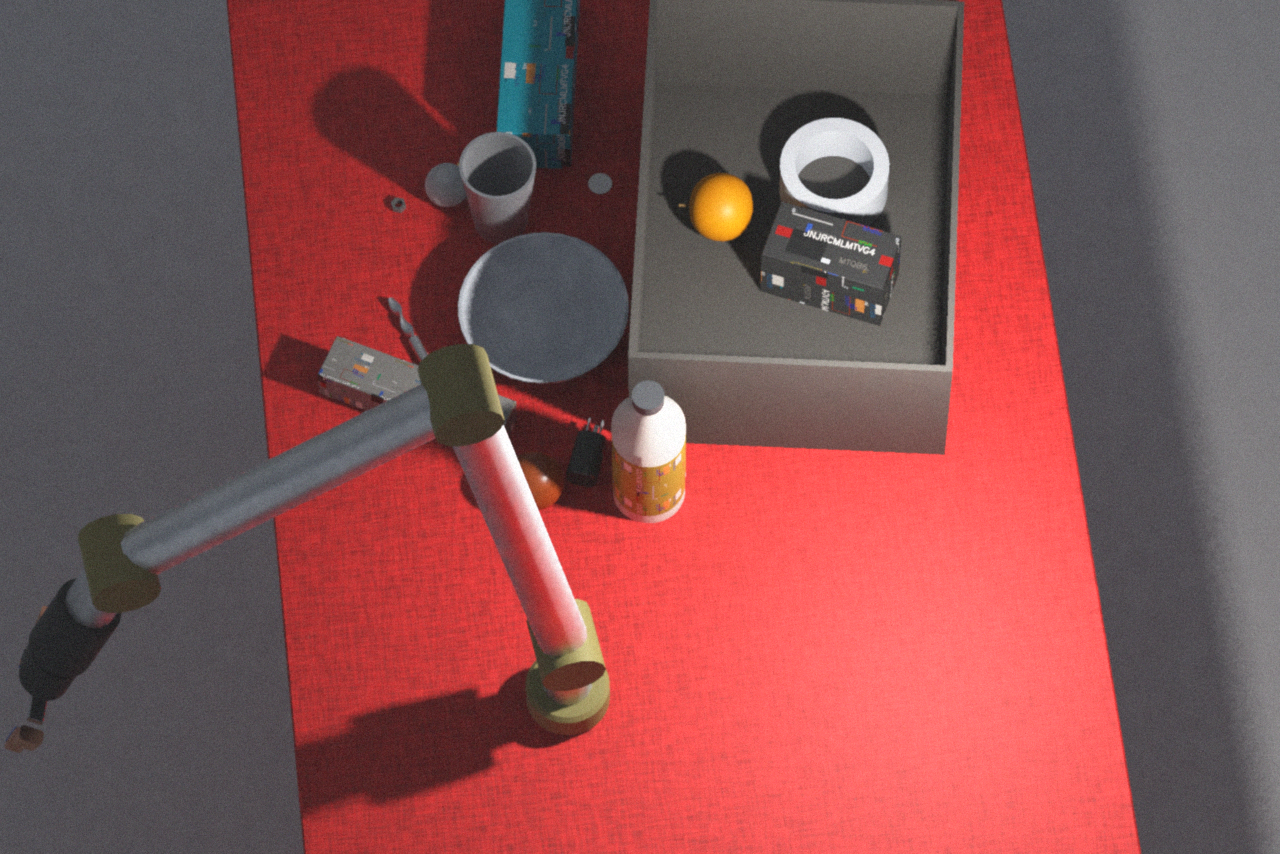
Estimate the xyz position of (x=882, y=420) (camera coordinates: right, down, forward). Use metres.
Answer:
(0.228, -0.006, 5.399)

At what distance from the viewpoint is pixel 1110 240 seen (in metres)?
6.527

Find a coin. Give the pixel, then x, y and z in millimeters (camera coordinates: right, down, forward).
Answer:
(600, 183), at (-38, -237, 5591)

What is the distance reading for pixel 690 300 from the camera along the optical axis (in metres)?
5.530

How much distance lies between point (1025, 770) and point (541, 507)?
1.702 ft

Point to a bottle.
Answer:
[648, 454]

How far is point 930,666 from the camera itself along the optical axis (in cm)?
535.5

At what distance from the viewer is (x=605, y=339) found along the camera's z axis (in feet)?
18.027

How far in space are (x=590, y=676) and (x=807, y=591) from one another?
26.7cm

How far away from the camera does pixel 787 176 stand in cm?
553.7

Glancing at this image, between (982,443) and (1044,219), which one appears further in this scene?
(1044,219)

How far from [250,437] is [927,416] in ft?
4.098

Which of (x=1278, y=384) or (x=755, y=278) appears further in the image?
(x=1278, y=384)

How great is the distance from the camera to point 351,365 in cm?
545.9

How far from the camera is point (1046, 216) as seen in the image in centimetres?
654.2

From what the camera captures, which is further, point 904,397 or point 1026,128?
point 1026,128

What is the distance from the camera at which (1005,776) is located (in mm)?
5303

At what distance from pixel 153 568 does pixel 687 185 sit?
0.927 m

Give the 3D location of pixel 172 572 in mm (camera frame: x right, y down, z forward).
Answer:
(-516, 161, 6342)
